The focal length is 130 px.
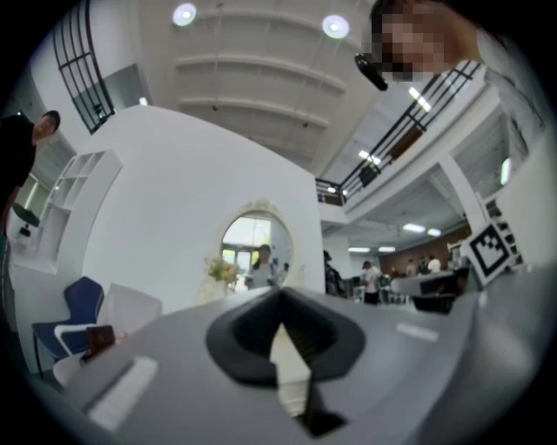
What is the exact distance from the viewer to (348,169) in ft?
14.75

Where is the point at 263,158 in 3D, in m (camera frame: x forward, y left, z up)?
(1.158, 0.152, 0.616)

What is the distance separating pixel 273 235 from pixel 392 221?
4639mm

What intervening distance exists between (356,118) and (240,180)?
13.169 ft

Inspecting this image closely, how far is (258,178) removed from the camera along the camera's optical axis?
3.422 ft

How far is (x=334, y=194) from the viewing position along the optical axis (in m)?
3.57

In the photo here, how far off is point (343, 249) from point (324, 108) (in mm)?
5159

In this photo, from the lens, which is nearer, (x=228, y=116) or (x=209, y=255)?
(x=209, y=255)

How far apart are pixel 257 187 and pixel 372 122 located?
4.77m

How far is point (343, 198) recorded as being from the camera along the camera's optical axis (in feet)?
11.22

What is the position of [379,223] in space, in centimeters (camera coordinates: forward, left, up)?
(358.4, -316.6, -0.6)

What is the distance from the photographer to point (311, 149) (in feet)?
15.48

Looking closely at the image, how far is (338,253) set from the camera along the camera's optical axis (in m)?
4.79

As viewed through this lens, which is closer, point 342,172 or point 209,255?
point 209,255

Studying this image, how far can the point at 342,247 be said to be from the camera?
4895 mm

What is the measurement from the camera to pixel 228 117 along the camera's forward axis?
3462 mm

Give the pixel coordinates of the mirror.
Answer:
(253, 251)

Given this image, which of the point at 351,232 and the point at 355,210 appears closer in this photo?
the point at 355,210
